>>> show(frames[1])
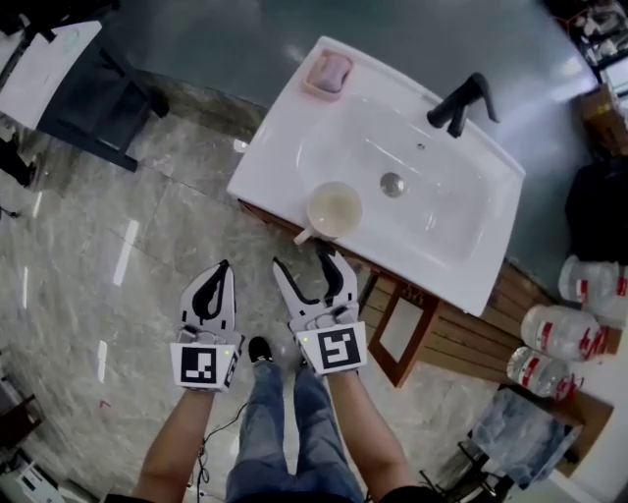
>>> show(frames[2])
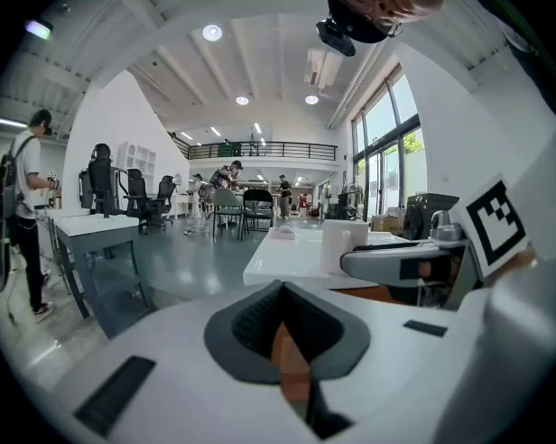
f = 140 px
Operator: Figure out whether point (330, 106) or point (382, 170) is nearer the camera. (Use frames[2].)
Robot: Point (382, 170)
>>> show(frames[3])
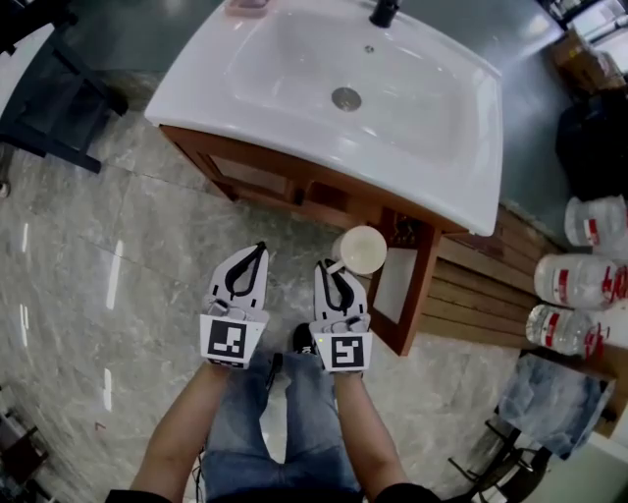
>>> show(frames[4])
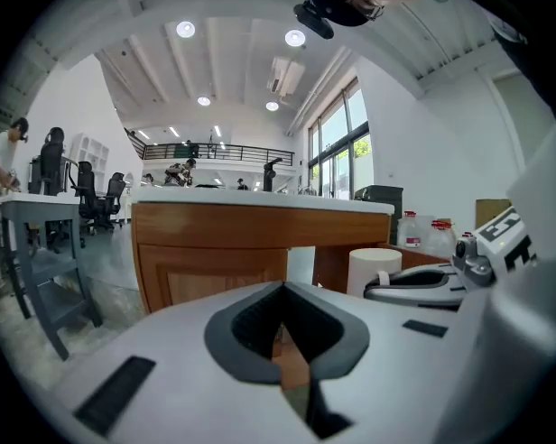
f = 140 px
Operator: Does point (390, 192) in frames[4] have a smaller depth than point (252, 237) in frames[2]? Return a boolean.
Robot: True
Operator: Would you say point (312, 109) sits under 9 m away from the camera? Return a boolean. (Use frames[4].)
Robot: True
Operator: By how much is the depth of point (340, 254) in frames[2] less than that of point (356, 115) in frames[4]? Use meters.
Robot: 2.54 m
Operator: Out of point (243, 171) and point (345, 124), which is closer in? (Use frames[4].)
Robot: Point (345, 124)
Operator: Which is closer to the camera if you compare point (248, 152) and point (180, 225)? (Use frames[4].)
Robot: Point (180, 225)
